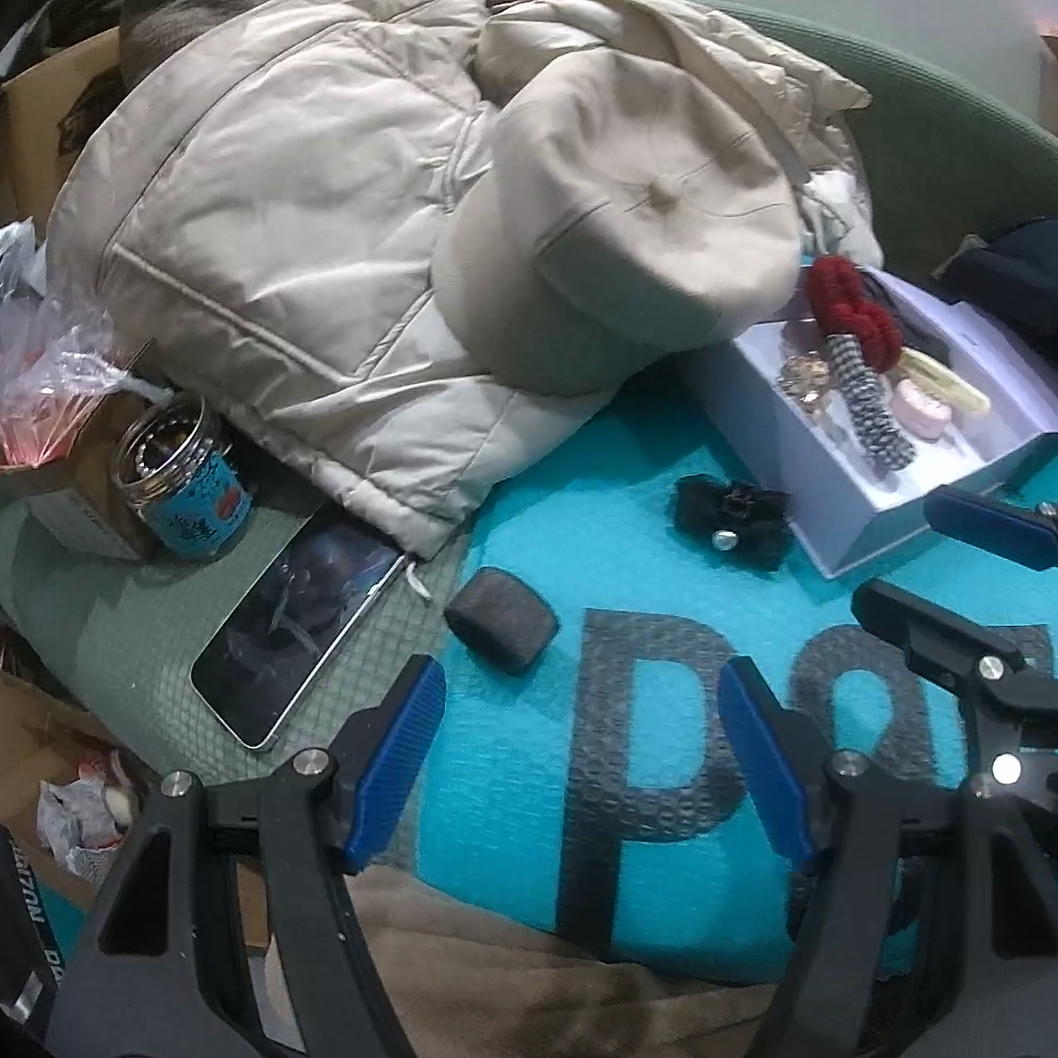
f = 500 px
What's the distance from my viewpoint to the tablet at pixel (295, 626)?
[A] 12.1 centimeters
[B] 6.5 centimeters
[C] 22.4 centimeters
C
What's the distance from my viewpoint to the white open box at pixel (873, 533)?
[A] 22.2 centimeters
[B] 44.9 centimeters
A
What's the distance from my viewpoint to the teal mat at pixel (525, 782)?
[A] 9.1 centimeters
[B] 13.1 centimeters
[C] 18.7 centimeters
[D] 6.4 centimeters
C
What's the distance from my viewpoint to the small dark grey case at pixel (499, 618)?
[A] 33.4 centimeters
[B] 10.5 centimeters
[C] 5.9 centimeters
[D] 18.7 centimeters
D
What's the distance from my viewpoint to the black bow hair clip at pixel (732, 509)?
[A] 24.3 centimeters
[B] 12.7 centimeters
A
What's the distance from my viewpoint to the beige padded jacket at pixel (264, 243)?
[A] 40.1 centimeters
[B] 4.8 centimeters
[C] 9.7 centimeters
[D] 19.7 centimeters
D
